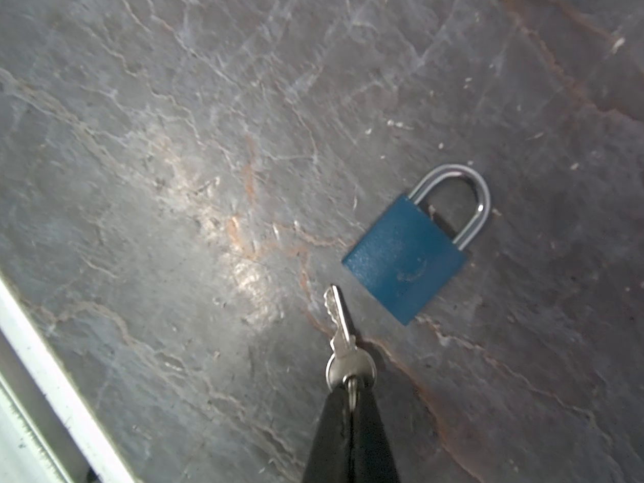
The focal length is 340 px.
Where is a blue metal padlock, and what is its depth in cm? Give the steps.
Position in the image: (406, 256)
Edge pixels: (371, 293), (482, 177)
Size in pixels = √((482 − 371)² + (293 − 177)²) = 161 px
Physical size ≈ 4.2 cm
Distance = focal length × physical size / size in pixels = 340 × 4.2 / 161 = 8.9 cm
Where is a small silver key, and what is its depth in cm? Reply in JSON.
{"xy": [351, 361], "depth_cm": 10.1}
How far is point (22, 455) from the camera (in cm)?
10.6
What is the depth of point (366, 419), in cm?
7.9
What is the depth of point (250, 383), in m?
0.10
